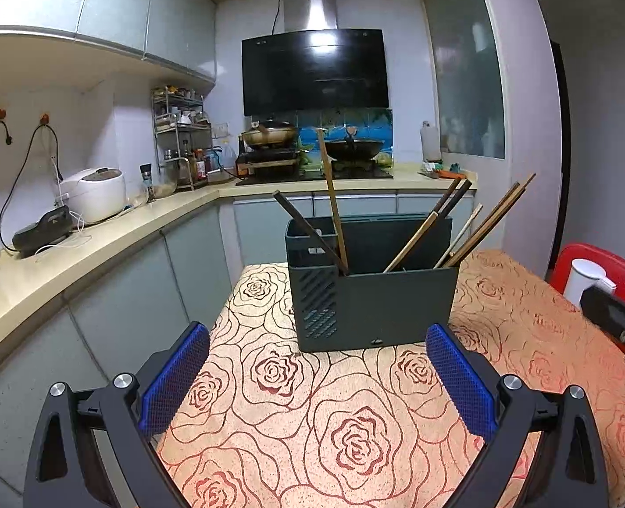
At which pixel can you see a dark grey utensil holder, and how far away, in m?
(373, 302), 0.311 m

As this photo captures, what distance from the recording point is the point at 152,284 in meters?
0.71

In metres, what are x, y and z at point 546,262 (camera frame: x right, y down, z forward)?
(1.030, 0.043, 0.857)

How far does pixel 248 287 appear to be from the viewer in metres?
0.52

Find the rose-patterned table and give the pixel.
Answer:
[316,420]

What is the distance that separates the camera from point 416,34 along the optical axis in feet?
3.95

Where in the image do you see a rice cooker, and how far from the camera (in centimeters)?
(93, 194), 72.2 centimeters

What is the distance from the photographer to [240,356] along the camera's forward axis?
1.117ft

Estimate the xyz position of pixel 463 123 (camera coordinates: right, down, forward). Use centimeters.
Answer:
(75.9, -65.7, 109.1)

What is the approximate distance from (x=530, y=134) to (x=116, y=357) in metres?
1.49

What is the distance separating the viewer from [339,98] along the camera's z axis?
1.34m

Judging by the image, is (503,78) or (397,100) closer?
(503,78)

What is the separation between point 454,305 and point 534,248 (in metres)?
0.81

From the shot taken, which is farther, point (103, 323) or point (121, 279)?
point (121, 279)

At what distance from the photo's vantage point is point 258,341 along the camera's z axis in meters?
0.37

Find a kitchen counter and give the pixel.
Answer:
(75,258)

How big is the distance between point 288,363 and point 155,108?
1.44m

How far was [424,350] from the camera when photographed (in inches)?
12.66

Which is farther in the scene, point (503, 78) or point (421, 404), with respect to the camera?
point (503, 78)

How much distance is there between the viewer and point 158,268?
739 mm

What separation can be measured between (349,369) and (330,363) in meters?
0.03
